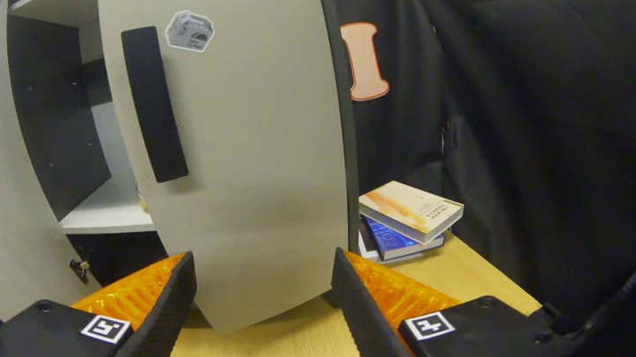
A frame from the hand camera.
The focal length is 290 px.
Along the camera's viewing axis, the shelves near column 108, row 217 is 36.7 cm out.
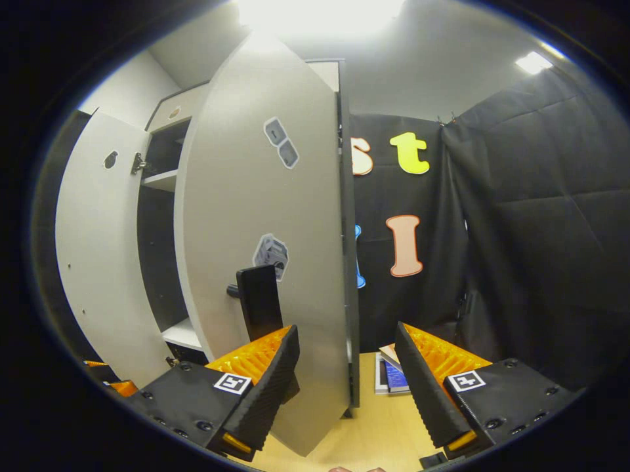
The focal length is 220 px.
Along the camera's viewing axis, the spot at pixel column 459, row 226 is 81.1 cm out.
